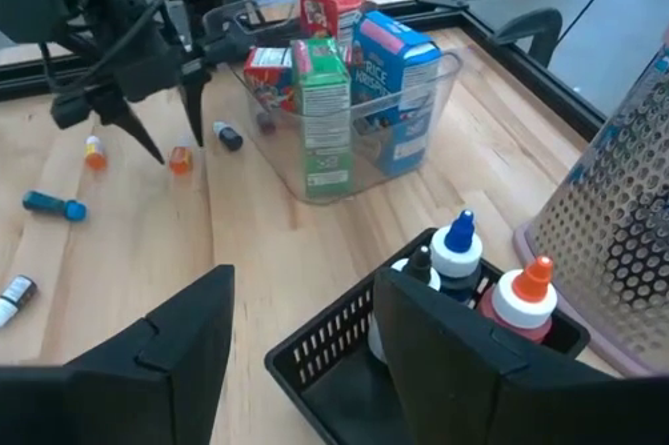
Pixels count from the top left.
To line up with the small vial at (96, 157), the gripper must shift left.
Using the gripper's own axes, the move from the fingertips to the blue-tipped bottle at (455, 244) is 8.9cm right, 4.6cm down and 11.8cm forward.
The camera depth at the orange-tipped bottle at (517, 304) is 21.4cm.
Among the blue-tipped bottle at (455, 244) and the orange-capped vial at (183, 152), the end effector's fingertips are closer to the blue-tipped bottle.
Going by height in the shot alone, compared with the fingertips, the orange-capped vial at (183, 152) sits higher.
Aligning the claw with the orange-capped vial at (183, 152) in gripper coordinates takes 10.6cm left and 5.1cm down.
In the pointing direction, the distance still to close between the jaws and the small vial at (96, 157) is 36.4cm.
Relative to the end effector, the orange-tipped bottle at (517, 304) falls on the right.
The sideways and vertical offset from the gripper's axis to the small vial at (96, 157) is 20.3cm left and 5.9cm down.
